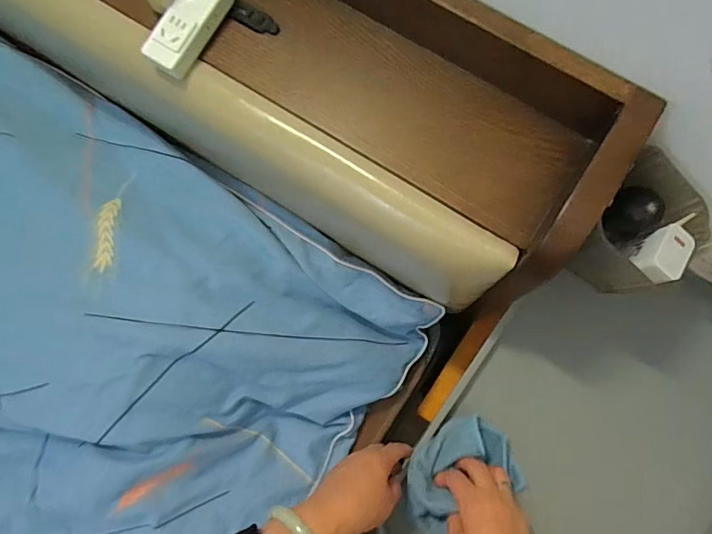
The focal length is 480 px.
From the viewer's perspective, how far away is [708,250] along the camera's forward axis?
437 millimetres

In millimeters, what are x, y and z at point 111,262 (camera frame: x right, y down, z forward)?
(-289, -5, 584)

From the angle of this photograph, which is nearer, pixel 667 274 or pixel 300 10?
pixel 667 274

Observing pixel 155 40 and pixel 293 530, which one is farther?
pixel 155 40

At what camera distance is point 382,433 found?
662 millimetres

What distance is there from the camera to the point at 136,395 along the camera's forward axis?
1.870ft

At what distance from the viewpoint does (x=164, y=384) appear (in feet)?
1.889

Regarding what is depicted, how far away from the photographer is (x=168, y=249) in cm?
58.8

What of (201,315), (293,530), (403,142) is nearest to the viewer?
(293,530)

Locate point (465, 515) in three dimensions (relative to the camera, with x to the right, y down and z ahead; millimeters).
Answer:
(101, 228, 425)

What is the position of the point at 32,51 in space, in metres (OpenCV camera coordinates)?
(-0.437, -0.292, 0.683)

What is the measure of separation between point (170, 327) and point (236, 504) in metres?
0.253

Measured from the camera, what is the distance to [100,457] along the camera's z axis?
0.586 metres

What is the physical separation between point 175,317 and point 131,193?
169 millimetres

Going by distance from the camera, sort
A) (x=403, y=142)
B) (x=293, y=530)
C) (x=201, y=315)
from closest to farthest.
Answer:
(x=293, y=530), (x=403, y=142), (x=201, y=315)

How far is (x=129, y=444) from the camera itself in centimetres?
58.0

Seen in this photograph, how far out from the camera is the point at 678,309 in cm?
51.9

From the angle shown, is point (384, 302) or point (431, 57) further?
point (384, 302)

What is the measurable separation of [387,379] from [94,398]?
1.145 feet

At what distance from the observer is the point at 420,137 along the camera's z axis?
411mm

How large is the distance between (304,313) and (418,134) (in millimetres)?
286

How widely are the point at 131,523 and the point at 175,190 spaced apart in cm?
41.5

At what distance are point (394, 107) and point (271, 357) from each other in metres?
0.333
